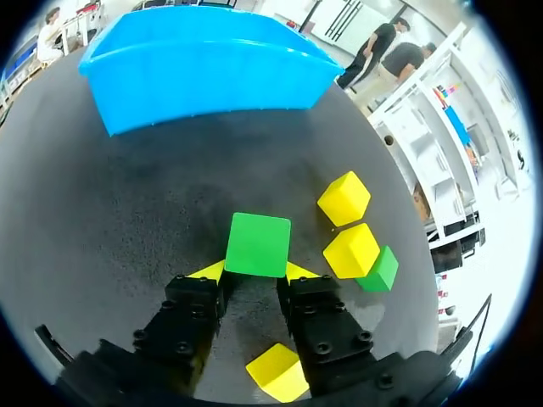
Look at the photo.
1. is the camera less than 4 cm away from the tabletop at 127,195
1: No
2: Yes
1
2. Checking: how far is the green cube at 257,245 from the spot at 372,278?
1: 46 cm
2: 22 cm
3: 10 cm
3
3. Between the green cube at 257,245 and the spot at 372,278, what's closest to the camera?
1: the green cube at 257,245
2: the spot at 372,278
1
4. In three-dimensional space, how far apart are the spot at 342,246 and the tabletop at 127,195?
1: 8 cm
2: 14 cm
2
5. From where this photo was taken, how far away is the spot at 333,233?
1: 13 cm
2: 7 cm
1
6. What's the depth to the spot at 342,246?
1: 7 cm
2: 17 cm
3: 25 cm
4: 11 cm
4
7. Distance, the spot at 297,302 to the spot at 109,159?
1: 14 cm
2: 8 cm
1
